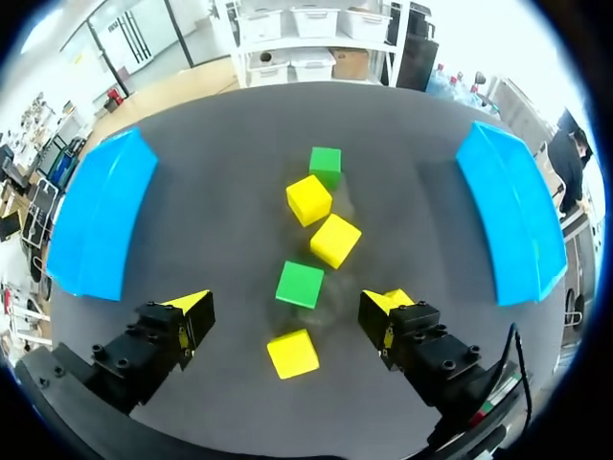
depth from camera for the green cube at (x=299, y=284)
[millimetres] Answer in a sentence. The range from the camera to the green cube at (x=299, y=284) is 136 millimetres.
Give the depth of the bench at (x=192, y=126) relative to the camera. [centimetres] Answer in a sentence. The bench at (x=192, y=126) sits 27.8 centimetres from the camera.
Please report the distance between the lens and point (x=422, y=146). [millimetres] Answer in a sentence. Relative to the camera, point (x=422, y=146) sits at a depth of 221 millimetres.
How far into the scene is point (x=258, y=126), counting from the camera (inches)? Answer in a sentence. In camera coordinates, point (x=258, y=126) has a depth of 10.1 inches.
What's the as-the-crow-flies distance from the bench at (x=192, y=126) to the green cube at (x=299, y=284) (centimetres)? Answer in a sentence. distance from the bench at (x=192, y=126) to the green cube at (x=299, y=284) is roughly 30.3 centimetres
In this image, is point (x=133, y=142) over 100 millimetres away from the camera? yes
